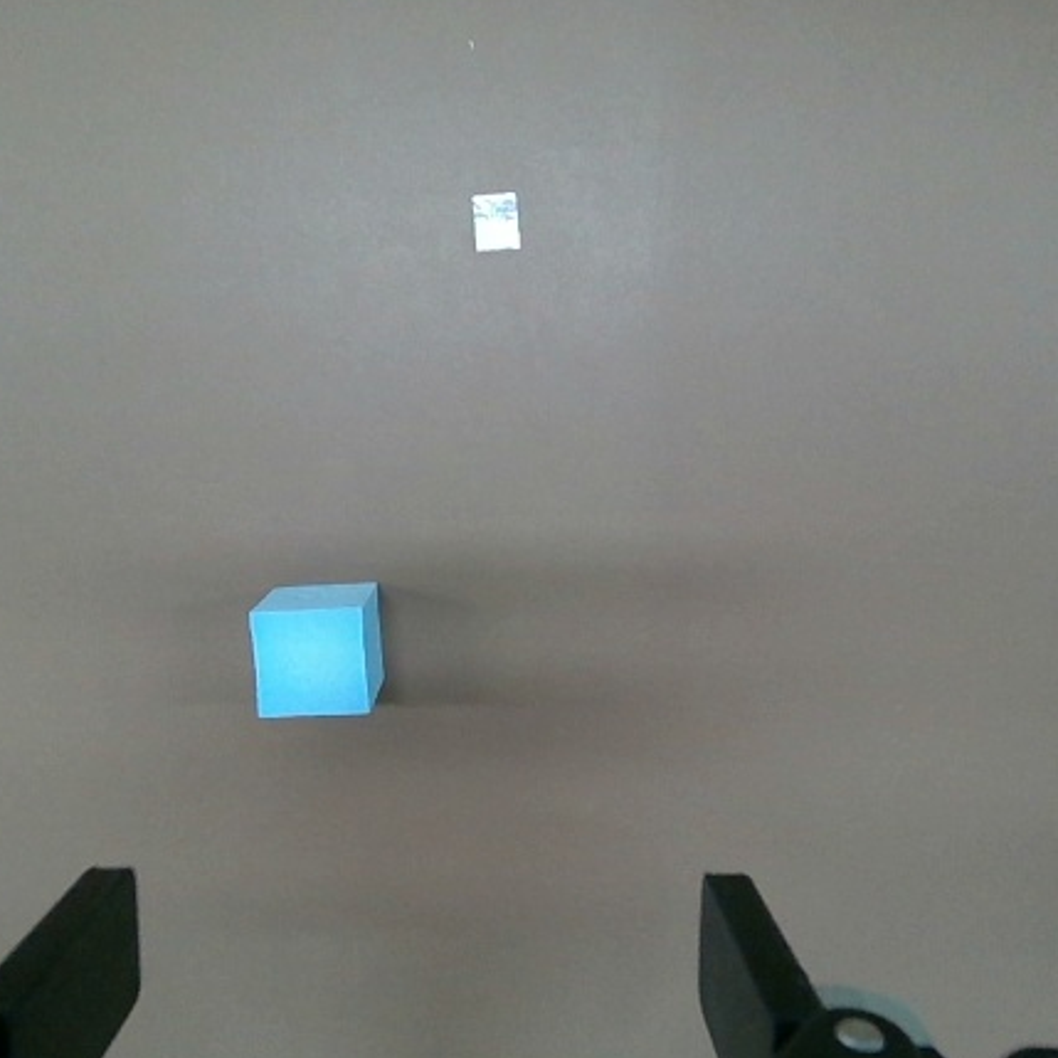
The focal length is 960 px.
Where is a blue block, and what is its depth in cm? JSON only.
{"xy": [314, 632], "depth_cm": 50.9}
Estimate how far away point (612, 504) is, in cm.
55.6
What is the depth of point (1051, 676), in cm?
57.2
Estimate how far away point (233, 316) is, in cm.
54.0
